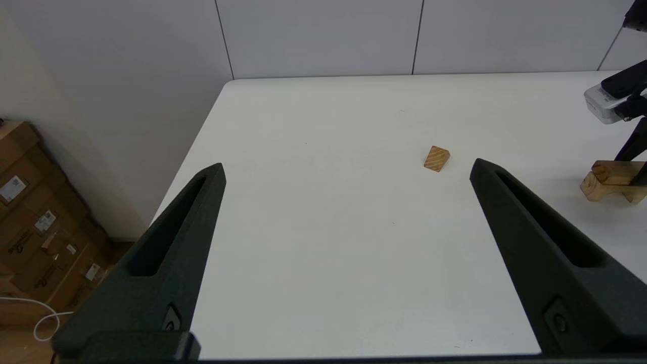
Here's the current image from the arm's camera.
shallower of the arched block seen at 604,189 and pixel 73,294 - The arched block seen at 604,189
shallower of pixel 469,307 and the slab seen at 618,171 - Pixel 469,307
shallower of pixel 404,206 and pixel 382,56 - Pixel 404,206
